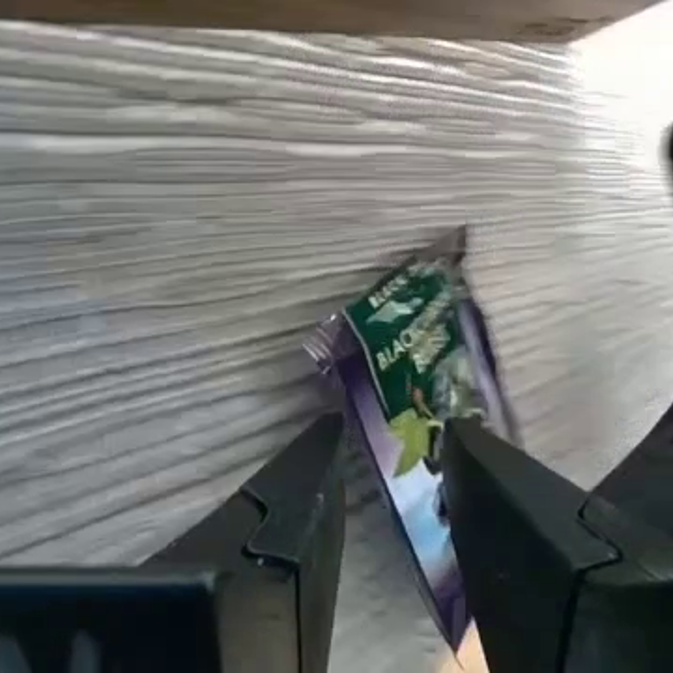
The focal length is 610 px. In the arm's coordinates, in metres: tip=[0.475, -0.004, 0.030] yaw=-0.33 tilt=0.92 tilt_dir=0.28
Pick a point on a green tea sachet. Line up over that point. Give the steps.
Green tea sachet: at (414, 365)
Where the gripper would land: (368, 446)
Offset right in the picture ≈ 0.015 m
Offset up in the picture ≈ 0.016 m
Picture right, in the arm's axes = (cos(yaw), sin(yaw)) = (cos(-0.33), sin(-0.33)) = (0.946, -0.324)
Picture up, in the arm's axes = (-sin(yaw), cos(yaw)) = (0.324, 0.946)
Move = offset right · picture right + offset up · picture up = 0.015 · (0.946, -0.324) + 0.016 · (0.324, 0.946) = (0.019, 0.010) m
New position = tip + move = (0.475, -0.004) + (0.019, 0.010) = (0.494, 0.006) m
Distance to move = √(0.019² + 0.010²) = 0.021 m
Lined up already (within 0.02 m)? 0.021 ≥ 0.02, so no
